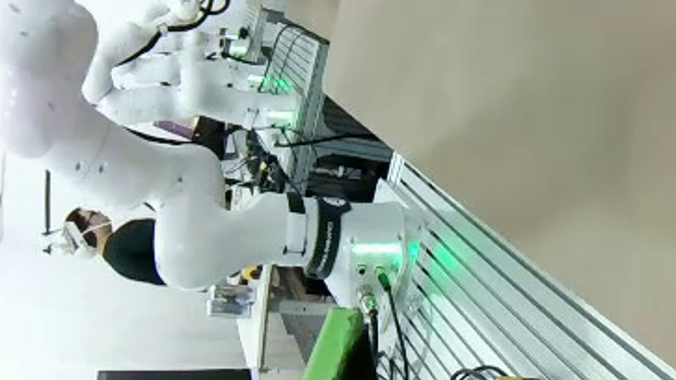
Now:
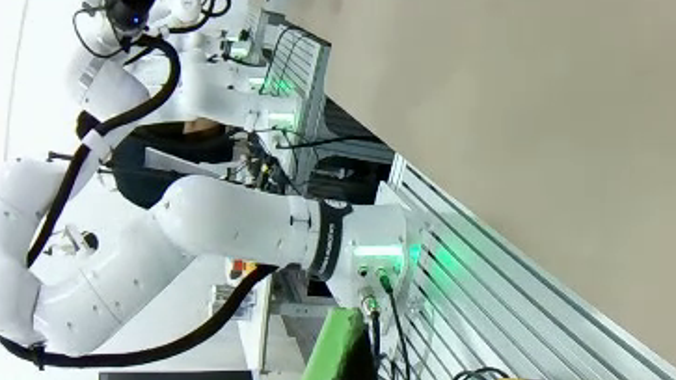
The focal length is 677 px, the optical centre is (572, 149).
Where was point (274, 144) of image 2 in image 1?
[273, 142]
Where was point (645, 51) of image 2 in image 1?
[643, 50]
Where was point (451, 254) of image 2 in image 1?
[450, 252]
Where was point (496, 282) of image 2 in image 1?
[494, 280]
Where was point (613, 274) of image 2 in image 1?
[612, 274]
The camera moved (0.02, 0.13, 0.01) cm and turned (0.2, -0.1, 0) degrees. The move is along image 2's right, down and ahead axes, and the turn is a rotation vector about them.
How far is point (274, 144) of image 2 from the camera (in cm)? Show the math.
Same point in image 1: (273, 142)
Lens distortion: too large to triangulate
Estimated depth ≈ 200.6 cm
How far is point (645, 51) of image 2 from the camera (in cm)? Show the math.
Same point in image 1: (643, 50)
Lens distortion: small
With the camera's turn undone = (643, 50) rotated by (-0.2, 0.1, 0) degrees = (644, 52)
Shift in x = 644 - 645 = -1 px, too small to triangulate
Estimated depth ≈ 43.6 cm
